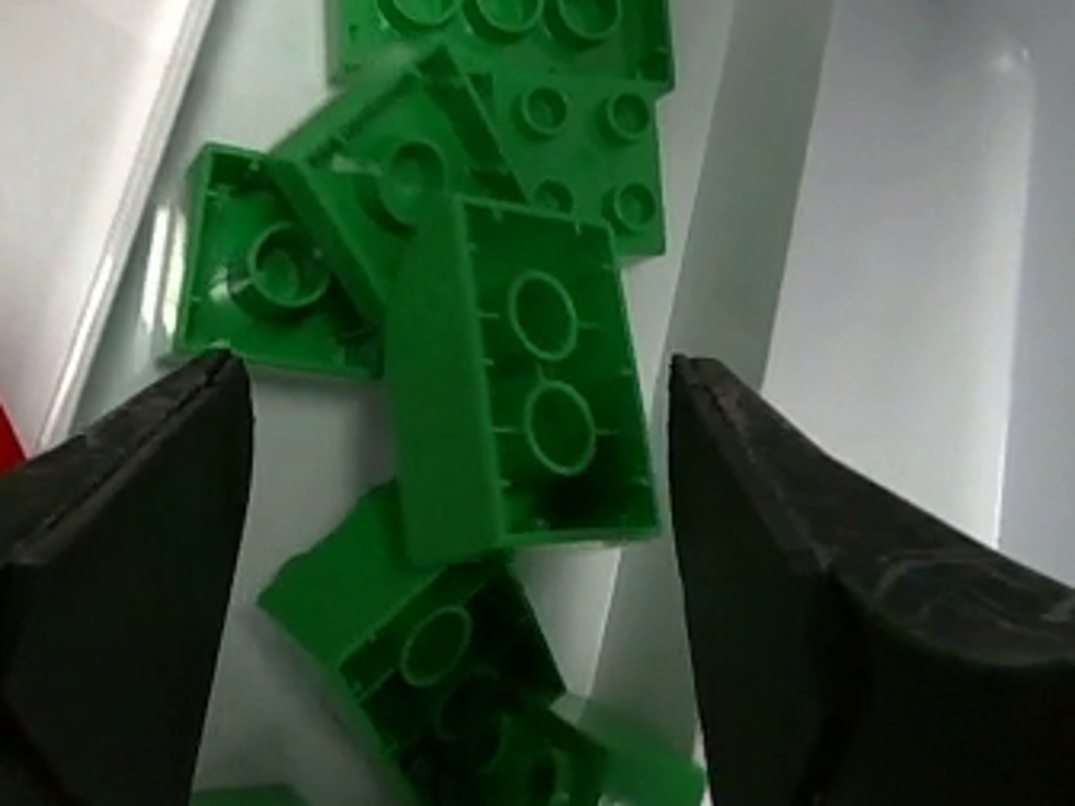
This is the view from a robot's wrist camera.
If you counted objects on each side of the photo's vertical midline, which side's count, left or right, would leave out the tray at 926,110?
Left

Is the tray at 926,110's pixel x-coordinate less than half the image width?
No

